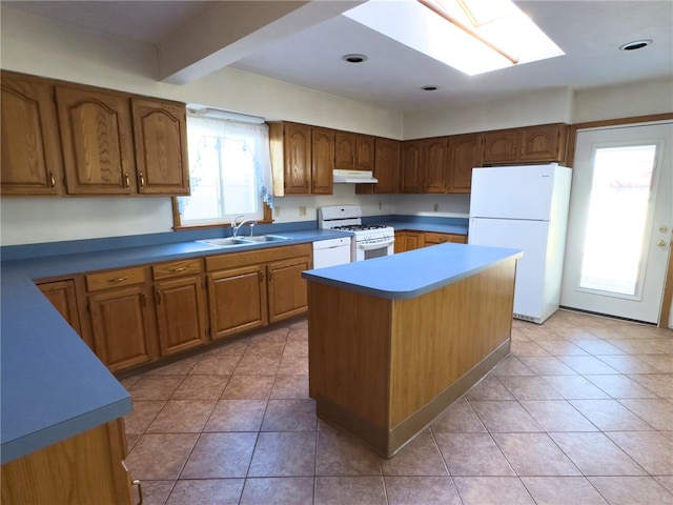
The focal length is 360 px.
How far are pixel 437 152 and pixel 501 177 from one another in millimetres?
1205

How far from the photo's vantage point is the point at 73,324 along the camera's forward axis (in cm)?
230

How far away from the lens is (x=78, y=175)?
8.08ft

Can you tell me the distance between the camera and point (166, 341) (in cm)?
278

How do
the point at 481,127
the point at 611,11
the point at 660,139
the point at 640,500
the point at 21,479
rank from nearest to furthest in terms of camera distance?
1. the point at 21,479
2. the point at 640,500
3. the point at 611,11
4. the point at 660,139
5. the point at 481,127

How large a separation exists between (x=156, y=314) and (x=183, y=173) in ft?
3.83

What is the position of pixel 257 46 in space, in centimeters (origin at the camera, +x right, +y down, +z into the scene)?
(-47, -123, 213)

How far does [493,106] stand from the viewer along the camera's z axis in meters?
4.20

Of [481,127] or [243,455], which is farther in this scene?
[481,127]

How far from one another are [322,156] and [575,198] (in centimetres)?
284

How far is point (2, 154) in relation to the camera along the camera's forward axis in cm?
217

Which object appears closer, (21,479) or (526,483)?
(21,479)

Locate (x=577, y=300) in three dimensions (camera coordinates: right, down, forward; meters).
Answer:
(2.75, 0.55, 4.07)

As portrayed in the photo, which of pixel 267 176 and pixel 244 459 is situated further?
pixel 267 176

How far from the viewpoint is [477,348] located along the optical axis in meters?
2.55

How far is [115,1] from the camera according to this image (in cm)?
210

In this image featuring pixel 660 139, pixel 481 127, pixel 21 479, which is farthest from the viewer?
pixel 481 127

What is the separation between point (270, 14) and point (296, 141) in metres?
2.01

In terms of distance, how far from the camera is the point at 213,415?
224 cm

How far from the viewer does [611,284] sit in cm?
384

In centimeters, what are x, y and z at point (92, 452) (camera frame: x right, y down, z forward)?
(-55, 45, 80)

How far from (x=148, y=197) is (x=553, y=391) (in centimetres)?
343

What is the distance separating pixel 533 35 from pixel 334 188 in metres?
2.56
